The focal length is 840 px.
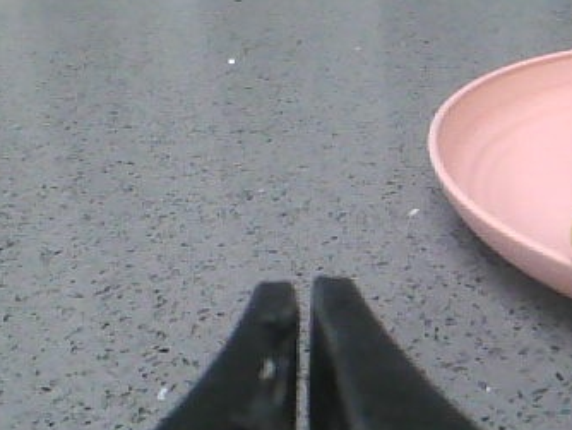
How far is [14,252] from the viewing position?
308 mm

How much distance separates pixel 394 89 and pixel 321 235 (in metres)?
0.148

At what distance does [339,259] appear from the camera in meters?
0.288

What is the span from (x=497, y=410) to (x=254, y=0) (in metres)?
0.436

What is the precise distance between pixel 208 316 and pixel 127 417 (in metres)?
0.046

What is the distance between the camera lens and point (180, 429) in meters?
0.076

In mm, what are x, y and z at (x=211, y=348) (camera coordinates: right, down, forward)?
(-22, 39, 252)

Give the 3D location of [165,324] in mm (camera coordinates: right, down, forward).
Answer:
(-37, 33, 264)

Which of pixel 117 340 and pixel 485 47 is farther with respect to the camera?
pixel 485 47

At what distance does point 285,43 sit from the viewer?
0.505 m

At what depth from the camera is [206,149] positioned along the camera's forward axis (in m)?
0.376

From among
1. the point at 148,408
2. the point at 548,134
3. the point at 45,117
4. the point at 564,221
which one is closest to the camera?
the point at 148,408

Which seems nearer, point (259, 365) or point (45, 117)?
point (259, 365)

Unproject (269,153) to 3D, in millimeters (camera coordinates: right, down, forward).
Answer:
(-7, -27, 368)

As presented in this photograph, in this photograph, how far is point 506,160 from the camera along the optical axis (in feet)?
1.071

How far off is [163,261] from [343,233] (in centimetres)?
6.4

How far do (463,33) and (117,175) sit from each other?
245mm

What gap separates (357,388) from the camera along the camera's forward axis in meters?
0.084

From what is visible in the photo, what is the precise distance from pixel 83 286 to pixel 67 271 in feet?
0.042

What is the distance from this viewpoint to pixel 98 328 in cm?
26.5

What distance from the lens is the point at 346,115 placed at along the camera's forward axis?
398 mm

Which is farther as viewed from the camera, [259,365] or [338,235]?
[338,235]

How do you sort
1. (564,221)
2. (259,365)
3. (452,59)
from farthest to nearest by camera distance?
(452,59)
(564,221)
(259,365)
